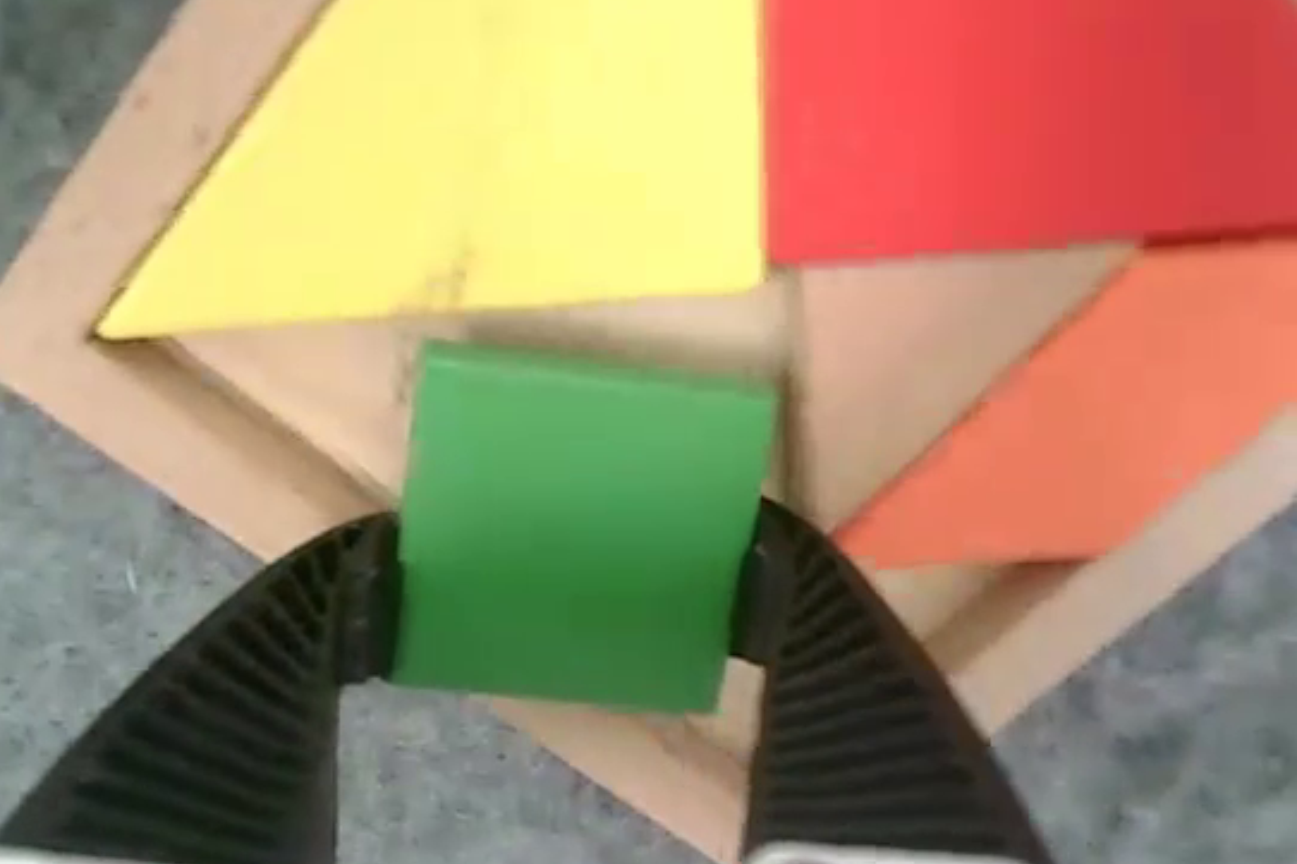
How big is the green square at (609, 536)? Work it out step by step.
Physical span ≈ 3.5 cm
Opposite edges: (404, 510), (743, 553)
Span in pixels = sqrt((743 - 404)^2 + (553 - 510)^2) = 342 px
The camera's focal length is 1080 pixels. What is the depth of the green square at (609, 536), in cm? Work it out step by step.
Depth = focal length * physical span / span in pixels = 1080 * 3.5 / 342 = 11.1 cm
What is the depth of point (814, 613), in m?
0.102
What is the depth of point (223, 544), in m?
0.129
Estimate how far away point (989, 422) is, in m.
0.115
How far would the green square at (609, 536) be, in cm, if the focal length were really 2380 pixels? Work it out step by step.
Depth = focal length * physical span / span in pixels = 2380 * 3.5 / 342 = 24.4 cm
